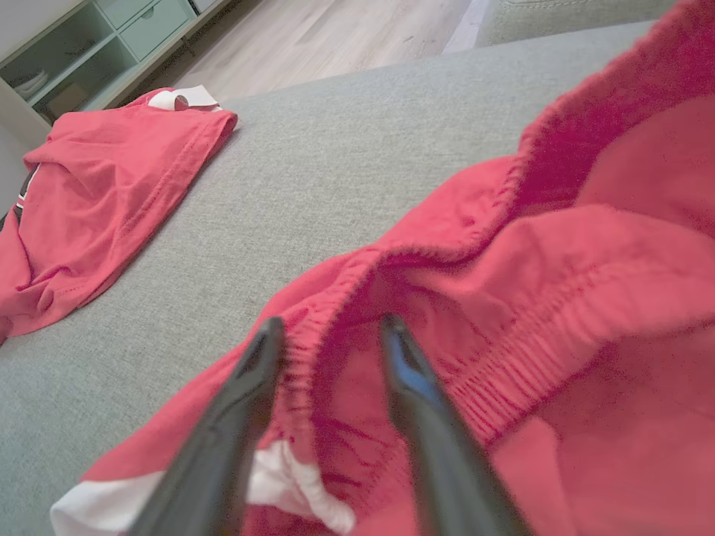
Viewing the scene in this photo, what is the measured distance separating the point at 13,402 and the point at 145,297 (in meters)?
0.111

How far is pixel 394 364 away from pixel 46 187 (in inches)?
12.23

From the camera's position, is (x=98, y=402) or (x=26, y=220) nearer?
(x=98, y=402)

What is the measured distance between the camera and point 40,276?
0.240 meters

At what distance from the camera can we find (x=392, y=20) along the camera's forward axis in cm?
135.4

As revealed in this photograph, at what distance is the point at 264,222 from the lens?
7.96 inches

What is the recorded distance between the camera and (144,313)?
19.3 centimetres

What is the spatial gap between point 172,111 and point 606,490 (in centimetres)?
35.8

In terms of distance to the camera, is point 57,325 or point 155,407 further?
point 57,325

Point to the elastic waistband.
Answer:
(415, 238)

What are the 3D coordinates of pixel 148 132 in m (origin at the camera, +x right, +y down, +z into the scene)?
(-0.168, -0.110, 0.290)

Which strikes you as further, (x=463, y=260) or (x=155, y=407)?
(x=155, y=407)

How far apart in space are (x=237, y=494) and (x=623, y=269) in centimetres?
9.7

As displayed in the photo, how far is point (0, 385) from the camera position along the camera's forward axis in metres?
0.215

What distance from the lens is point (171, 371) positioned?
0.525 feet

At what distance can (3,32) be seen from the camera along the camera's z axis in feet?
4.894

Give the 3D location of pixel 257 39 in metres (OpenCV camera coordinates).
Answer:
(-0.493, -1.118, 1.836)

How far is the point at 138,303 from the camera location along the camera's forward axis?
7.94 inches
